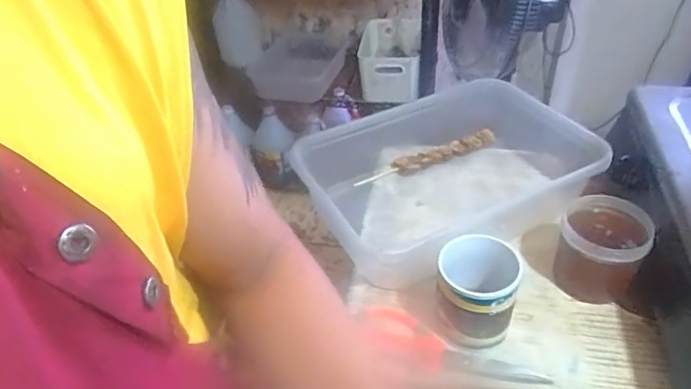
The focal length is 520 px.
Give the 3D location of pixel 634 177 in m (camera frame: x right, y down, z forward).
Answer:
(0.361, -0.021, 0.650)

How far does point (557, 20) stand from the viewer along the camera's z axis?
1.592 m

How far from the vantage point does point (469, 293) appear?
489mm

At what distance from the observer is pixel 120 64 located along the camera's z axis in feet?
0.668

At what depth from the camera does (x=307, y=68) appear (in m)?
1.825

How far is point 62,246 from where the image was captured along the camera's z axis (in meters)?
0.173

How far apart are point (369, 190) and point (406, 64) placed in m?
0.922

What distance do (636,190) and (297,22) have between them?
5.615 feet

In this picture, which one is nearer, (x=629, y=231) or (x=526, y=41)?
(x=629, y=231)

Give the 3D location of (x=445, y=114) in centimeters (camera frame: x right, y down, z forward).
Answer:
(17.3, -13.7, 89.8)

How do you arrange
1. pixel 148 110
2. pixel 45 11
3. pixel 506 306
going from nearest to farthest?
pixel 45 11
pixel 148 110
pixel 506 306

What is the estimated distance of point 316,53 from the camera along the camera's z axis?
6.825 feet

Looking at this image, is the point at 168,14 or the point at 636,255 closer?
the point at 168,14

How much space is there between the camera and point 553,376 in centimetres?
51.8

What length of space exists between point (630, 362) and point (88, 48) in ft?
1.833

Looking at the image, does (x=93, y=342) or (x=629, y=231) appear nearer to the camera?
(x=93, y=342)

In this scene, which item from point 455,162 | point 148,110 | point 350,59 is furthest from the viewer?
point 350,59

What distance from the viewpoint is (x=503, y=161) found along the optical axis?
798 millimetres

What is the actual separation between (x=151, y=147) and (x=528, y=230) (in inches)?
21.12

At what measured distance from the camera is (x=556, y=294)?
59.7 cm

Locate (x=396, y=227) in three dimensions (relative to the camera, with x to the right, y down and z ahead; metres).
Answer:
(0.068, 0.044, 0.696)

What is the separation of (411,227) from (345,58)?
1382 millimetres

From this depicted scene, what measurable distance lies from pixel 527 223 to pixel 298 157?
30.1 centimetres
